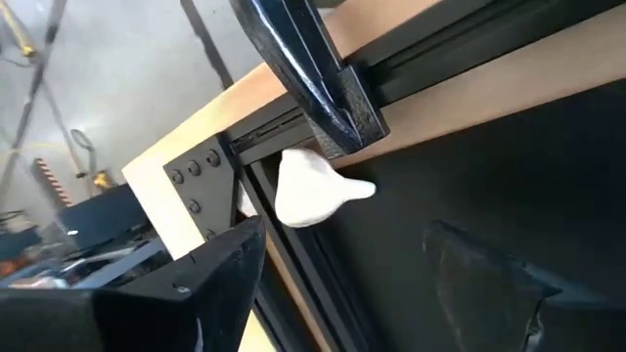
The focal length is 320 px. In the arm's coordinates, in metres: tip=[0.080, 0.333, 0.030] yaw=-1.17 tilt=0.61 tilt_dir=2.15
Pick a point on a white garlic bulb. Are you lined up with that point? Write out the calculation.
White garlic bulb: at (310, 188)
Where the gripper would land, going straight down: (391, 188)
Offset right in the image ≈ -0.027 m
Offset up in the image ≈ 0.004 m
Image right, in the arm's axes = (cos(yaw), sin(yaw)) = (cos(-1.17), sin(-1.17)) = (0.390, -0.921)
Image up, in the arm's axes = (-sin(yaw), cos(yaw)) = (0.921, 0.390)
Move = offset right · image right + offset up · image up = -0.027 · (0.390, -0.921) + 0.004 · (0.921, 0.390) = (-0.007, 0.026) m
Target = tip + move = (0.080, 0.333) + (-0.007, 0.026) = (0.073, 0.359) m
Distance to move = √((-0.007)² + 0.026²) = 0.027 m
Lined up (within 0.02 m)? 0.027 ≥ 0.02, so no
